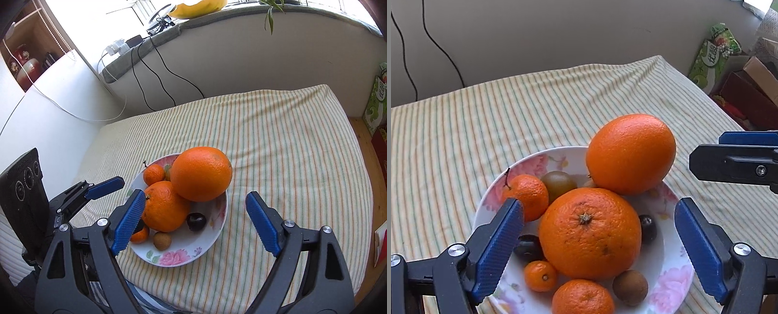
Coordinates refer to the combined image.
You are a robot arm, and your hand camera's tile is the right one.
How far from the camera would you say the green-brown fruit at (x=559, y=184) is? The depth is 19.5 centimetres.
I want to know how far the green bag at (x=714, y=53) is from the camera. I'd estimate 66.2 centimetres.
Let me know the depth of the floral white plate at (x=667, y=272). I'd estimate 16.9 centimetres.
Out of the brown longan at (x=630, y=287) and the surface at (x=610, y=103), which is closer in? The brown longan at (x=630, y=287).
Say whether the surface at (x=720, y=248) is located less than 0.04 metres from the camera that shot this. no
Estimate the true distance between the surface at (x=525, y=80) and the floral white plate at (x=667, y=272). They're about 31.2 centimetres apart.
